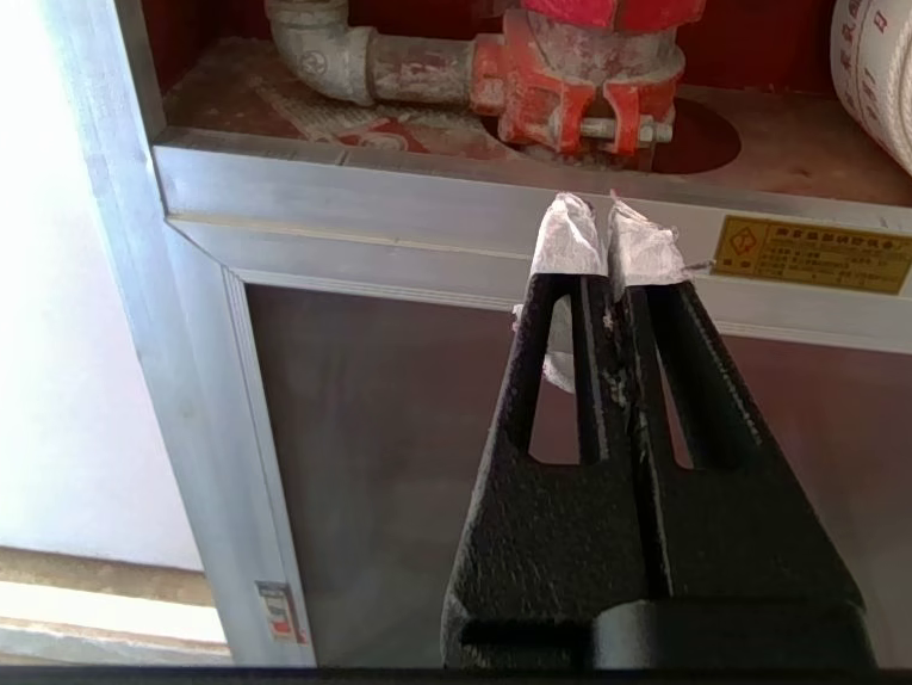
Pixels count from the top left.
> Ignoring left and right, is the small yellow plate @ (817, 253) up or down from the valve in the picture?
Down
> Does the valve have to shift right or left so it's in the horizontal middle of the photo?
Left
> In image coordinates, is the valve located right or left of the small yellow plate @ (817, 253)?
Left
